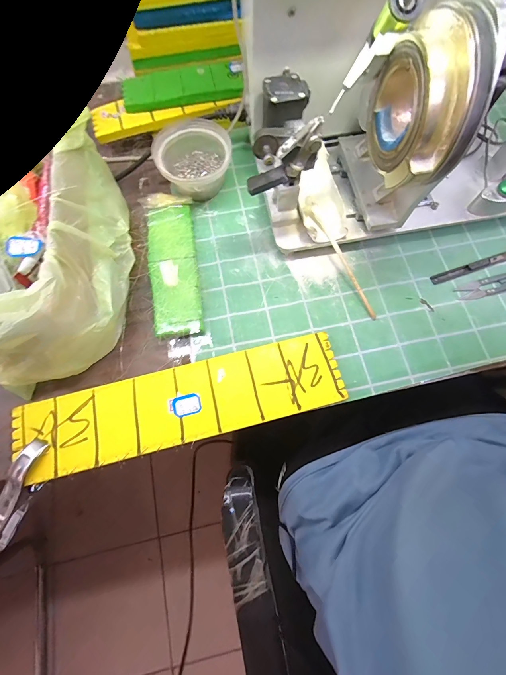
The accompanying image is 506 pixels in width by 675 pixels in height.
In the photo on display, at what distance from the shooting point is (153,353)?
339 mm

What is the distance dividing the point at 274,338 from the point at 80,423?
0.228m

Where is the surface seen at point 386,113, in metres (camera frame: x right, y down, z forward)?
(0.127, -0.213, 0.277)

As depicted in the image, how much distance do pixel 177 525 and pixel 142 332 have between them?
809 millimetres

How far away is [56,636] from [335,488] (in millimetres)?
1007

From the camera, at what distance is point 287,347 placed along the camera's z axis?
1.078 ft

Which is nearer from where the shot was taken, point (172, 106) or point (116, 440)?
point (116, 440)

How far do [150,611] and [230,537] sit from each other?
794mm

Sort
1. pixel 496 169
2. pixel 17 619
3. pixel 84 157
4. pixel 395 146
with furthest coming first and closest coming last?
pixel 17 619 → pixel 496 169 → pixel 84 157 → pixel 395 146

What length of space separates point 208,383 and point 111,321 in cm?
12.3

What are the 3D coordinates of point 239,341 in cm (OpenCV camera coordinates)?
(-1.6, 0.5, 34.3)

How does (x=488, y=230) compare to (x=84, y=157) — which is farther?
(x=488, y=230)

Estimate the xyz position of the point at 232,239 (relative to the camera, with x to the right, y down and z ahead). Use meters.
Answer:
(-0.028, -0.132, 0.392)

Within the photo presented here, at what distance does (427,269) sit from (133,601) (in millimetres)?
1106

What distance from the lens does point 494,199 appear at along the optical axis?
13.94 inches

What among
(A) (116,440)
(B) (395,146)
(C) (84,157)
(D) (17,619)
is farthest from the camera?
(D) (17,619)

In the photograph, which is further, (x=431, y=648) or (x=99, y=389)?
(x=99, y=389)

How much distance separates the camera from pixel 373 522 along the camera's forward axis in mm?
309

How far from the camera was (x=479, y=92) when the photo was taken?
0.209 m

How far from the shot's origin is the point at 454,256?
0.383m

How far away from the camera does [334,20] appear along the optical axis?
1.032 feet

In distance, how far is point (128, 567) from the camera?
847 millimetres

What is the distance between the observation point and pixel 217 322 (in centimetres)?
35.0
